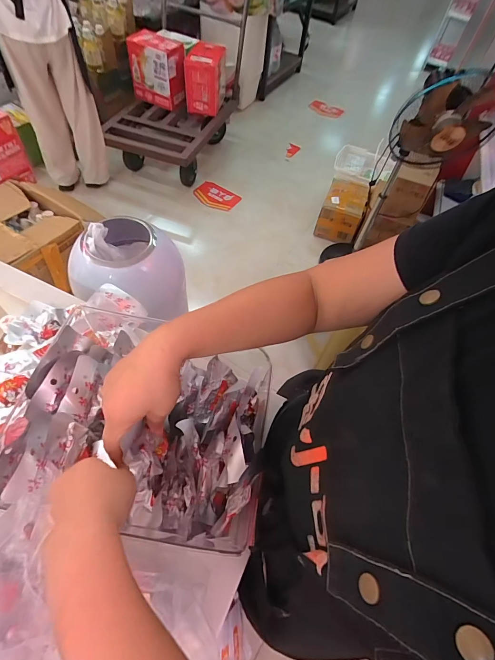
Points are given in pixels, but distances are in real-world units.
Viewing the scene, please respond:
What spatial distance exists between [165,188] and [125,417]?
1.807m

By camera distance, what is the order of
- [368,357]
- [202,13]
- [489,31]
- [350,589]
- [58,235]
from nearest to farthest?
1. [350,589]
2. [368,357]
3. [58,235]
4. [489,31]
5. [202,13]

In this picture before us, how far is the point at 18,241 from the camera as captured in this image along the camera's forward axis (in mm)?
1211

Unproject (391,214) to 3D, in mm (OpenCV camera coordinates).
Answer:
(653, -523, 1468)

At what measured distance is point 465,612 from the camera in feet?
0.515

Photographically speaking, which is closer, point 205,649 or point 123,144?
point 205,649

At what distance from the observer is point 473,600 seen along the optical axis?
157mm

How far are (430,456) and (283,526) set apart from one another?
0.227 meters

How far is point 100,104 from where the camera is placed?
1845 millimetres

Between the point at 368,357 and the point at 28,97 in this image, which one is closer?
the point at 368,357

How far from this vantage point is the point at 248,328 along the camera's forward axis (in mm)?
346

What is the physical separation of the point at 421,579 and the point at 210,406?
300mm

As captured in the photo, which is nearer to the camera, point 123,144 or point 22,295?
point 22,295

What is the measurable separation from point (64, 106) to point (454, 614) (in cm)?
213.9

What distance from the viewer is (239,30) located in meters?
1.785

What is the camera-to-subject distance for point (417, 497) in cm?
19.6

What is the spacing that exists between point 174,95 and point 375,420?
6.804ft

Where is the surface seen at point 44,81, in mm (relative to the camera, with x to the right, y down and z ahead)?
(-929, -1138, 1484)

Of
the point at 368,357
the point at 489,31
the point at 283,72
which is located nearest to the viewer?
the point at 368,357

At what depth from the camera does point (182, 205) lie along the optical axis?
178.7 cm

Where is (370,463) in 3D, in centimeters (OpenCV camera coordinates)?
(9.1, 9.9, 23.9)

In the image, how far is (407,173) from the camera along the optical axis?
52.08 inches

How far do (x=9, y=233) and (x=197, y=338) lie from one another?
1326mm
